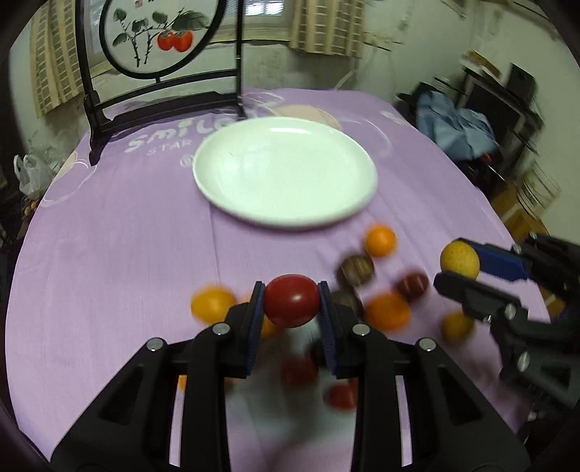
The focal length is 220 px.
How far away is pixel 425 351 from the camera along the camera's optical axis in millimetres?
57

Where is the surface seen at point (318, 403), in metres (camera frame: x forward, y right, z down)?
(0.147, 0.024, 0.147)

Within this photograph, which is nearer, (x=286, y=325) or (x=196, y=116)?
(x=286, y=325)

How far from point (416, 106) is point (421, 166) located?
0.834 metres

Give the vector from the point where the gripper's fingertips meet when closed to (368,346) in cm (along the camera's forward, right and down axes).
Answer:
(-6.4, 2.7, 0.5)

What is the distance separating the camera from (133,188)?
274 millimetres

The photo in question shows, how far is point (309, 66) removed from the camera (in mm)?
893

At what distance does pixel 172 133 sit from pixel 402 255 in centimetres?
44.9

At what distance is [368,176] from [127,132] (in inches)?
20.72

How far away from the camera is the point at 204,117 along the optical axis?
411mm

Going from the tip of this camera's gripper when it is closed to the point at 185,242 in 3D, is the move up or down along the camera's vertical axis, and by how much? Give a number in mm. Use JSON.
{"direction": "up", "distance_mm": 21}

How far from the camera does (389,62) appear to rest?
915mm

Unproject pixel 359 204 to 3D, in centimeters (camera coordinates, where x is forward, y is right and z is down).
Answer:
(24.6, 7.9, -2.9)

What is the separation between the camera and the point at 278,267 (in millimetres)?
227

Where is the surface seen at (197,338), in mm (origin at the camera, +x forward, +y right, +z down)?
(70, -34, 40)

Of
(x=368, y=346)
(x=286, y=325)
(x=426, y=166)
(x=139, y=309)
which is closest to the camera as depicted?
(x=368, y=346)

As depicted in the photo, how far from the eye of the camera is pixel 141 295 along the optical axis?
0.612 feet

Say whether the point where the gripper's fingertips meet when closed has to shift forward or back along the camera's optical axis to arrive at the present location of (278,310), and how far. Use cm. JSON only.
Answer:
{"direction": "back", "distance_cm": 2.8}

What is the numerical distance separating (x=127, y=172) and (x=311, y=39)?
805 millimetres

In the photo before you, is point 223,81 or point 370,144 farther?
point 223,81

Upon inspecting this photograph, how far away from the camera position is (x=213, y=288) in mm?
176

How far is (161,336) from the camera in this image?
16.7 cm

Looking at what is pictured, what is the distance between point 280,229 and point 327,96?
0.457 metres

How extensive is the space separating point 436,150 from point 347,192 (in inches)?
13.35

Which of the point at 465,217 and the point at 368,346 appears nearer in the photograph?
the point at 368,346

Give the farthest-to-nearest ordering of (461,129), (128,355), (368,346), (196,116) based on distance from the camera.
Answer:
(461,129)
(196,116)
(128,355)
(368,346)

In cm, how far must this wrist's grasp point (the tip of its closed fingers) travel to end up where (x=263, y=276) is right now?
9.3
